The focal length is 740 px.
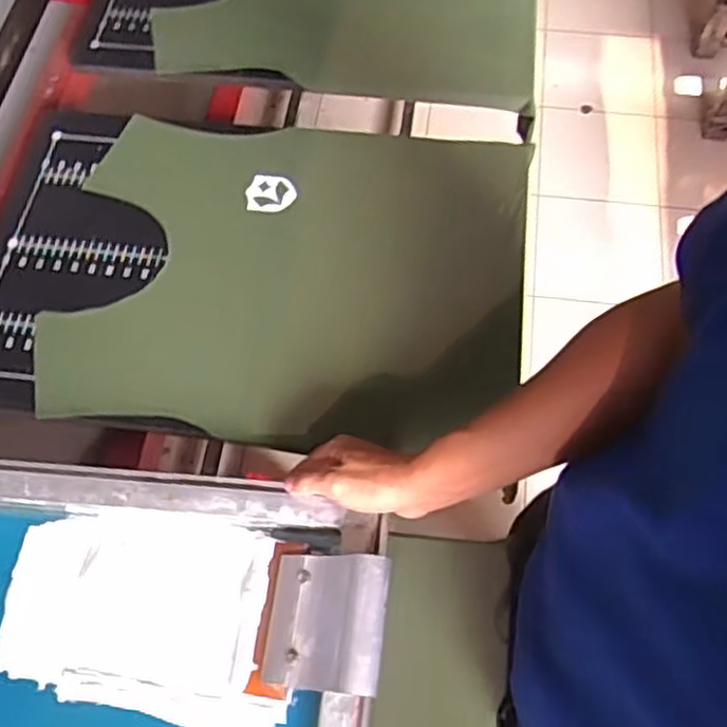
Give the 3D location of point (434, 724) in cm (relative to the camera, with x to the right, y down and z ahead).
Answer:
(5.9, 30.0, 61.5)

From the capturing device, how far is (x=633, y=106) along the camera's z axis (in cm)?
215.9

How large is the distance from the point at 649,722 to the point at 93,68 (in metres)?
0.99

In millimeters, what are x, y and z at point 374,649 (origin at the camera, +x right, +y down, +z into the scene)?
(8, 213, 551)

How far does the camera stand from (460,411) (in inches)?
28.59

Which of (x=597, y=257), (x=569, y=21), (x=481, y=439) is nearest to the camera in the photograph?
(x=481, y=439)

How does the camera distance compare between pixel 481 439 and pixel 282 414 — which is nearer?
pixel 481 439

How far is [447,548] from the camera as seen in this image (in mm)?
677

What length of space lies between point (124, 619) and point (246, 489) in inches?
5.94

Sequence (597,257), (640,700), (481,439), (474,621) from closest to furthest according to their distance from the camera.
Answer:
(640,700), (481,439), (474,621), (597,257)

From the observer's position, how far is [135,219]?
0.87m

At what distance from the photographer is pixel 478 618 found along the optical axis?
0.65 m

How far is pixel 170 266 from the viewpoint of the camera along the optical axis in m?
0.83

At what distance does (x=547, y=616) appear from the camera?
49.1 centimetres

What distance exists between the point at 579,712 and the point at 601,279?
5.218 ft

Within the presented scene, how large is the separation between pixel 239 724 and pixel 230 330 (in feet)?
1.27

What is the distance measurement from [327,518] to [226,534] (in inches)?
3.82

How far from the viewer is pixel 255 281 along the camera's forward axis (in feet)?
2.68

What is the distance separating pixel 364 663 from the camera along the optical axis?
1.794 feet

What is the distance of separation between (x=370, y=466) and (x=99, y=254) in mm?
442

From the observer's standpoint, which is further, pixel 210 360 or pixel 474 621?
pixel 210 360

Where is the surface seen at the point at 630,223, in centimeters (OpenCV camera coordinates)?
(69.8, -36.6, 193.3)

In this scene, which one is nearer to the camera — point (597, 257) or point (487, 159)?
point (487, 159)
